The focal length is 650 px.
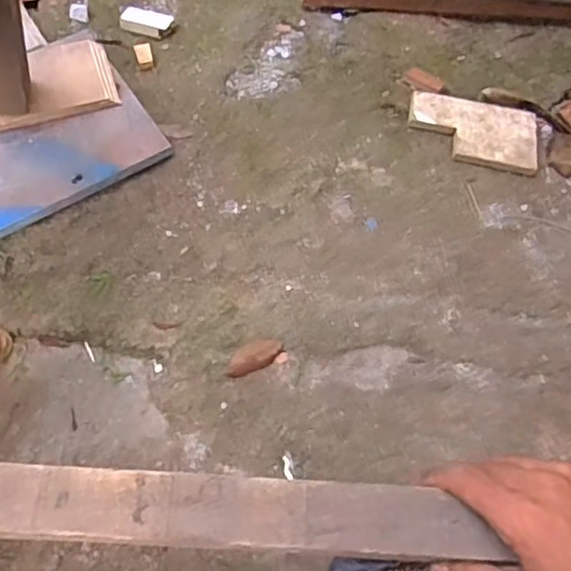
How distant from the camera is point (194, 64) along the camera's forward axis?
0.909 meters

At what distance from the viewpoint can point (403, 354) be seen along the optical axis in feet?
2.492

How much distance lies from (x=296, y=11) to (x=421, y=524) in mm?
816

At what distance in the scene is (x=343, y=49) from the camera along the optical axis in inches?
37.19

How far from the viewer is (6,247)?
76.2 centimetres

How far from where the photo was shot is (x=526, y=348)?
2.524ft

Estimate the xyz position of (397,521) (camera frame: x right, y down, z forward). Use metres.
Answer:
(0.064, 0.135, 0.383)

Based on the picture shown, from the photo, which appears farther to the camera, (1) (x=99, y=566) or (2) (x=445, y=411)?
(2) (x=445, y=411)

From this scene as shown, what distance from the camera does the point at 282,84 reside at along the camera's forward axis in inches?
36.38

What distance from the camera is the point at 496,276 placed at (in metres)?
0.811

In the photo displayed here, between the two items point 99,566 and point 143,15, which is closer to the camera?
point 99,566

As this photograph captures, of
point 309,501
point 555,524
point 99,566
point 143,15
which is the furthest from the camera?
point 143,15

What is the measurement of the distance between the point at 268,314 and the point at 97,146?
311 millimetres

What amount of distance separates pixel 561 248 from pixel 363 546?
1.901 ft

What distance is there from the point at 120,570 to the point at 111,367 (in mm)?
209

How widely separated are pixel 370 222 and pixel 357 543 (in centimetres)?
50.4

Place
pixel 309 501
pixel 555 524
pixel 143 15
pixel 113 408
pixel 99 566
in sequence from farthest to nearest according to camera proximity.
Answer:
pixel 143 15, pixel 113 408, pixel 99 566, pixel 309 501, pixel 555 524

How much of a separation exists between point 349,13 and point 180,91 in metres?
0.295

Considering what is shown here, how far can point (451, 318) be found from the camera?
30.78 inches

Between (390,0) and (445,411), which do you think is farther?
(390,0)

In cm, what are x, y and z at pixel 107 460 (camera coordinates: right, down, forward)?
(-19.3, 18.9, 70.2)

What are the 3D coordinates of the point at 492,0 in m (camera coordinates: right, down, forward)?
(0.304, -0.420, 0.942)

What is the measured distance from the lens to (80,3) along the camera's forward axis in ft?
3.004
